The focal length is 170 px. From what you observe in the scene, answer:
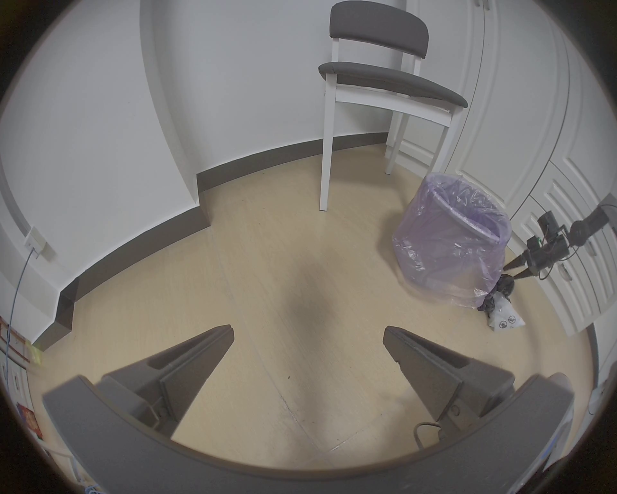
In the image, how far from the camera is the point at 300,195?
0.640m

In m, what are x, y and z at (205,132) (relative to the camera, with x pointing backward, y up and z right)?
(-0.524, 0.468, -0.417)

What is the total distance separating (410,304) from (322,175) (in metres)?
0.433

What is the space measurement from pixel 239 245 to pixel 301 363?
362 mm

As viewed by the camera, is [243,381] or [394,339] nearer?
[394,339]

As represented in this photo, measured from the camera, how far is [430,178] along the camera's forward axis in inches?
11.79

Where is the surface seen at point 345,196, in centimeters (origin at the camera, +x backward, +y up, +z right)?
(-63.8, 20.6, 15.2)

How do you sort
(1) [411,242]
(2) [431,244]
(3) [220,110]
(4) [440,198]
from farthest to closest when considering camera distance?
(3) [220,110]
(1) [411,242]
(2) [431,244]
(4) [440,198]

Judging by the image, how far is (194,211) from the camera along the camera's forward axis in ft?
1.540

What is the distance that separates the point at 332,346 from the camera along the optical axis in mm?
317

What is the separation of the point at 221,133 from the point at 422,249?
814 millimetres

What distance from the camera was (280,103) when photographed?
0.604 metres

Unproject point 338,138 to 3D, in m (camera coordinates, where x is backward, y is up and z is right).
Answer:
(-0.884, 0.660, 0.185)

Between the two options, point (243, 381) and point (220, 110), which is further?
point (220, 110)

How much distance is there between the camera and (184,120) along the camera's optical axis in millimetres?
442

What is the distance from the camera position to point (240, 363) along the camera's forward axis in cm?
29.0

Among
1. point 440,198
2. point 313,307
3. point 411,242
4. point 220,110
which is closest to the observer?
point 440,198

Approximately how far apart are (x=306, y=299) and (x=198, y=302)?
0.915 feet

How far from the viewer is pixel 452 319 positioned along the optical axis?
0.331 metres

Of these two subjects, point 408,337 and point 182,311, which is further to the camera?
point 182,311

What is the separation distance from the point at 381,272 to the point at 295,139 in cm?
76.7

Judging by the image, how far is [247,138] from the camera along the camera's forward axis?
0.646 metres

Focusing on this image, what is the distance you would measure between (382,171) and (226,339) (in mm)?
956
